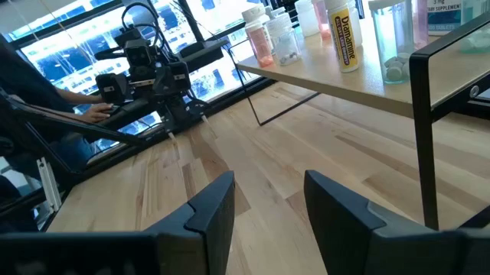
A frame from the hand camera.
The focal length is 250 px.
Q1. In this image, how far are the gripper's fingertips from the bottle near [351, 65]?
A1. approx. 17.5 centimeters

